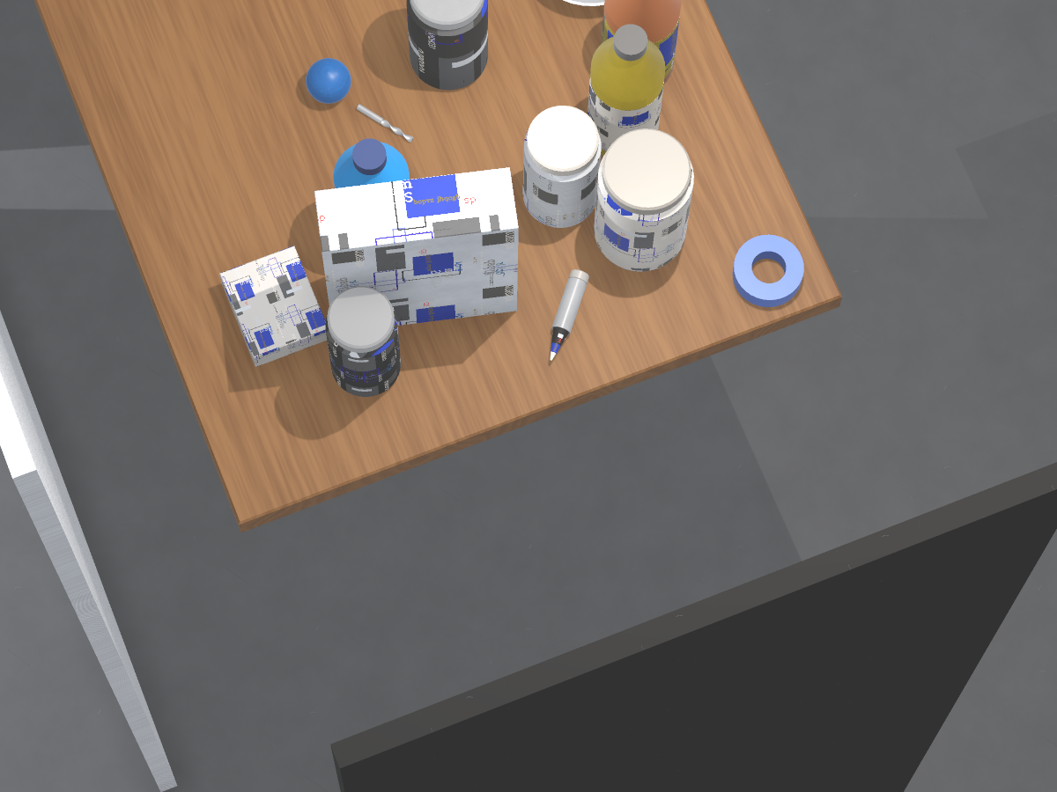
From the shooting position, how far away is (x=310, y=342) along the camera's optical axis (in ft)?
9.73

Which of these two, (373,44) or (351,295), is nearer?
(351,295)

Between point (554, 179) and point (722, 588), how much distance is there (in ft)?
3.24

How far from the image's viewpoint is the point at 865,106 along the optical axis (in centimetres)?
397.5

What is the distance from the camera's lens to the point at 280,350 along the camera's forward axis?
9.695 feet

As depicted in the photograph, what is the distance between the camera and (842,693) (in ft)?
9.59

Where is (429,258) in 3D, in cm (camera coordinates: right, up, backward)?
(-8.7, 12.1, -283.3)

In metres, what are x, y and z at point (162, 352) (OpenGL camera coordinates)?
(-0.438, 0.052, -3.862)

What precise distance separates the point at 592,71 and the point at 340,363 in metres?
0.35

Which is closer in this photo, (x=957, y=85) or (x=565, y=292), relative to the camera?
(x=565, y=292)

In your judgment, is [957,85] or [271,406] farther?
[957,85]

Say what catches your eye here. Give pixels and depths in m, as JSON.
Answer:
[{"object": "box", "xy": [274, 305], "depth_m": 2.960}]

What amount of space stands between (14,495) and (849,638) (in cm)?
140.3

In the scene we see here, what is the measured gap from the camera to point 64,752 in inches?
145.82

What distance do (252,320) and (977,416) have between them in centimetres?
119.3

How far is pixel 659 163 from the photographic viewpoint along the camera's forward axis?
287.7 centimetres

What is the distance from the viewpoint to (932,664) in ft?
9.73

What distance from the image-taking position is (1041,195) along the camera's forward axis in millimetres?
3939
